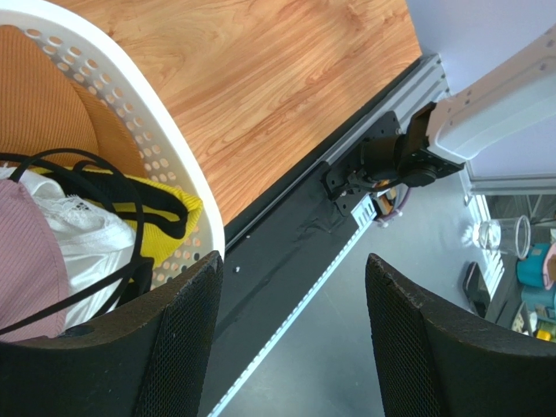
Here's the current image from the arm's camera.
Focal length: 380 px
whats closer to the camera the point at x=531, y=291 or the point at x=56, y=107 The point at x=56, y=107
Find the distance between the point at x=139, y=259 and the camera. Give it in cm. 23.7 cm
Need the farther of the point at x=69, y=269 and the point at x=116, y=337 from the camera. The point at x=69, y=269
What's the distance to the point at x=69, y=172 from the camera position? Give it in cm. 22.7 cm
Calculate the distance from the point at x=116, y=337 to the point at x=531, y=291. Give it in cm. 401.1 cm
